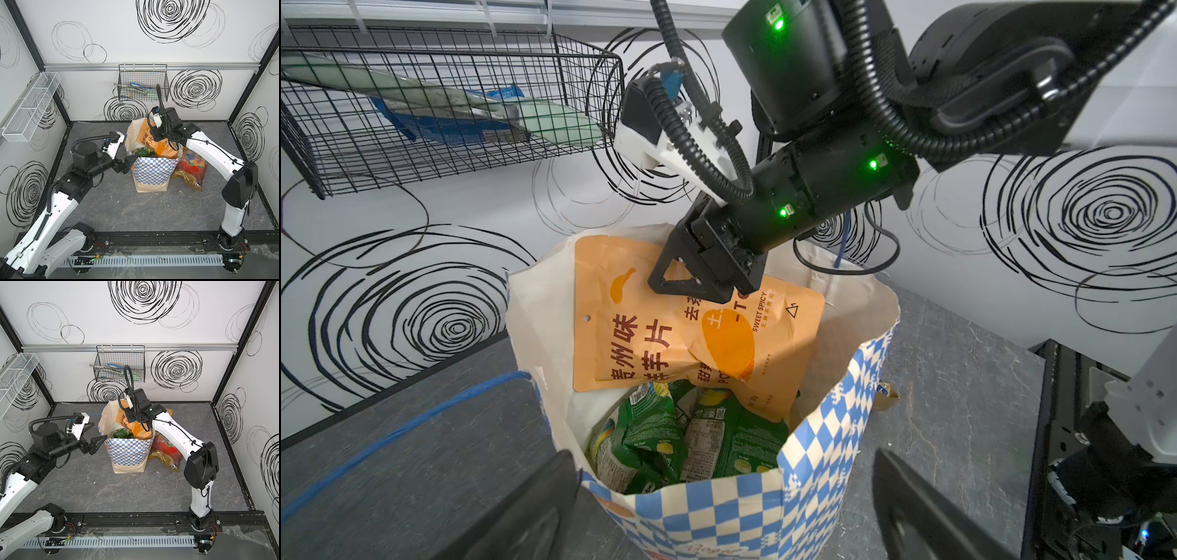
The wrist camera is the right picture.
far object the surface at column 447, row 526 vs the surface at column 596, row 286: the surface at column 447, row 526
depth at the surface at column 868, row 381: 21.2 cm
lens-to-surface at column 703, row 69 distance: 63.4 cm
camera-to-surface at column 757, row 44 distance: 15.8 cm
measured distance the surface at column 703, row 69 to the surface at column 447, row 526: 76.4 cm
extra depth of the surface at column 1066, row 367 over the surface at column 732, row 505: 40.8 cm
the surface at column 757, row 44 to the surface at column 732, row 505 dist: 22.0 cm
